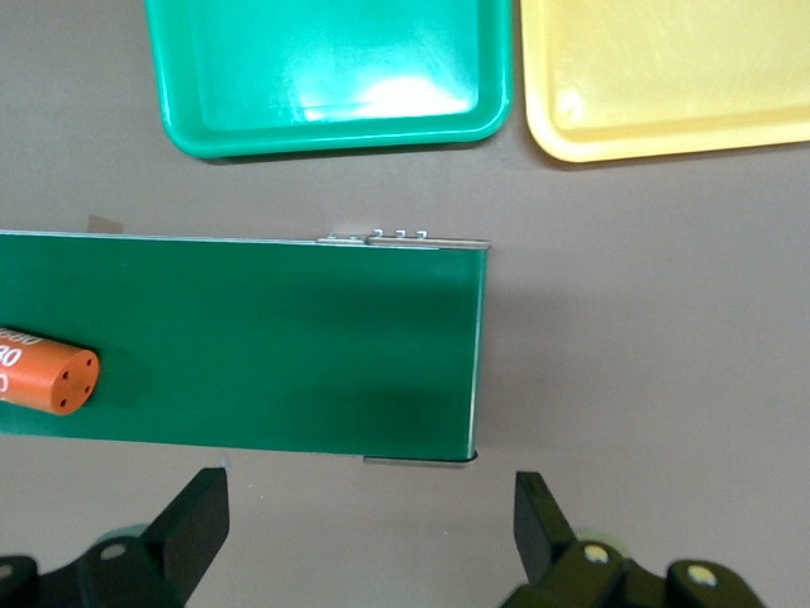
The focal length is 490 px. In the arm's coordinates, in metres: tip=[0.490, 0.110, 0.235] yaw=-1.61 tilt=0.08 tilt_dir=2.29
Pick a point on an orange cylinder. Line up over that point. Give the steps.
Orange cylinder: pixel (48, 376)
Where the gripper would land: (405, 350)
Error right in the image: about -0.226 m
Error up in the image: about -0.009 m
Image right, in the arm's axes = (cos(yaw), sin(yaw)) = (cos(-1.61), sin(-1.61)) = (-0.039, -0.999)
Image up, in the arm's axes = (-sin(yaw), cos(yaw)) = (0.999, -0.039)
Move = error right * image right + error up * image up = -0.226 * (-0.039, -0.999) + (-0.009) * (0.999, -0.039) = (0.000, 0.226) m
New position = tip + move = (0.490, 0.110) + (0.000, 0.226) = (0.490, 0.336) m
Distance to move = sqrt(0.000^2 + 0.226^2) = 0.226 m
Lined up to begin with (within 0.02 m)? 0.226 >= 0.02, so no
